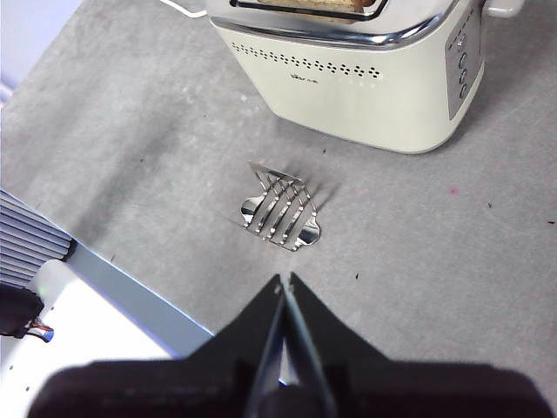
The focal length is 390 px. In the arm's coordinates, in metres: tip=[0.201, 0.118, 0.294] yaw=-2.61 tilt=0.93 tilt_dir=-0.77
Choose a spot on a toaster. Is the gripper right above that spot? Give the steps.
Toaster: at (376, 73)
Where the gripper would land: (388, 386)
Offset right in the picture ≈ 0.034 m (measured parallel to the ground, though from here the point appears left of the landing spot)
Offset up in the picture ≈ 0.221 m
Picture right, in the arm's axes = (cos(yaw), sin(yaw)) = (cos(-2.61), sin(-2.61)) = (-0.862, -0.507)
Picture up, in the arm's axes = (-sin(yaw), cos(yaw)) = (0.507, -0.862)
Move = offset right * picture right + offset up * picture up = 0.034 * (-0.862, -0.507) + 0.221 * (0.507, -0.862) = (0.083, -0.208) m
Goal = tip + move = (0.201, 0.118) + (0.083, -0.208) = (0.284, -0.090) m
Distance to move = sqrt(0.083^2 + (-0.208)^2) = 0.224 m
Lined up (within 0.02 m)? 0.224 >= 0.02, so no
